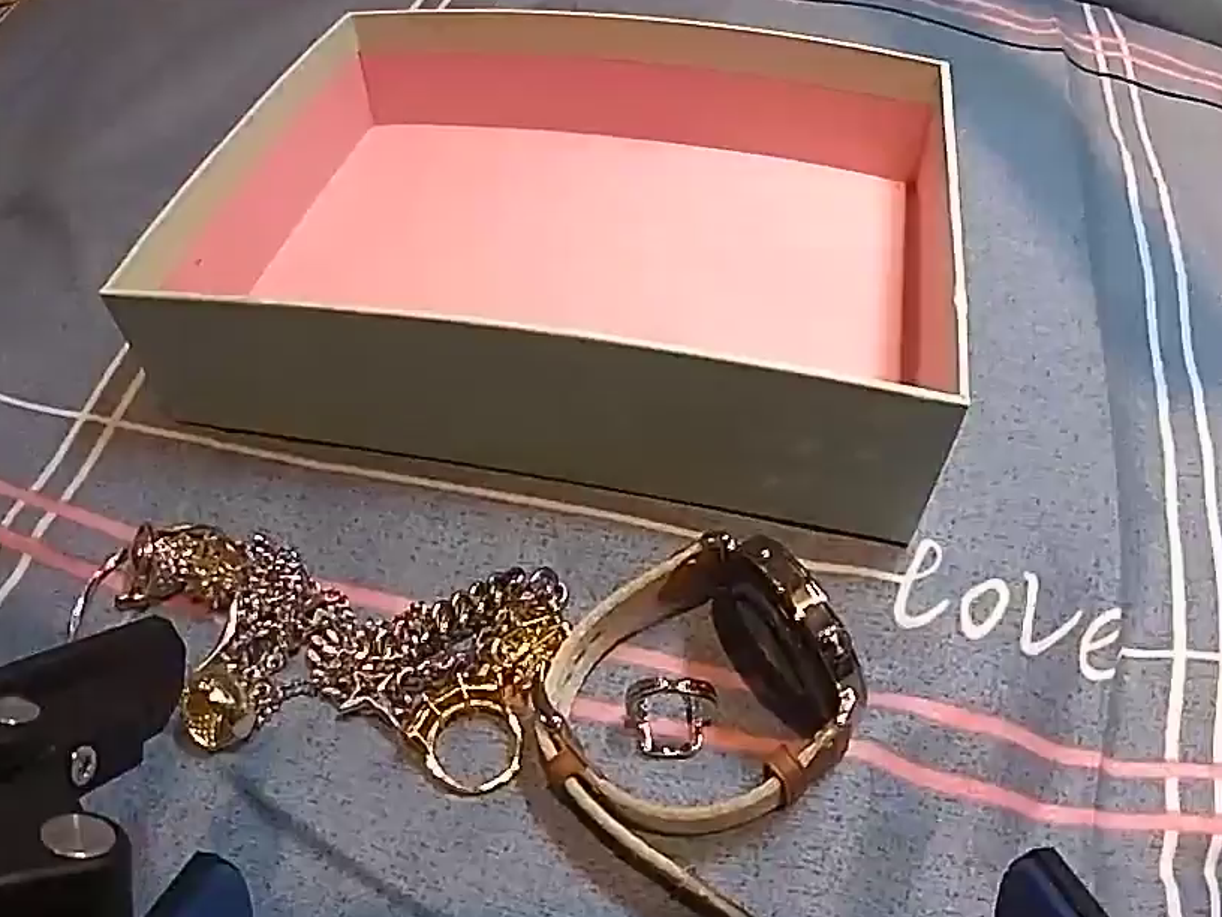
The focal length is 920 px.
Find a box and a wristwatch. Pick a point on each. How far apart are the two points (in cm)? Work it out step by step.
Box: pixel (638, 256), depth ≈ 25.6 cm
Wristwatch: pixel (788, 648), depth ≈ 17.3 cm
Offset across the image ≈ 11.2 cm
Depth offset = 25.6 - 17.3 = 8.3 cm
Distance = √(offset across the image² + depth offset²) = √(11.2² + 8.3²) = 13.9 cm
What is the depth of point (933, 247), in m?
0.220
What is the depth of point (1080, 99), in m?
0.308
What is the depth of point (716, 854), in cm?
17.3
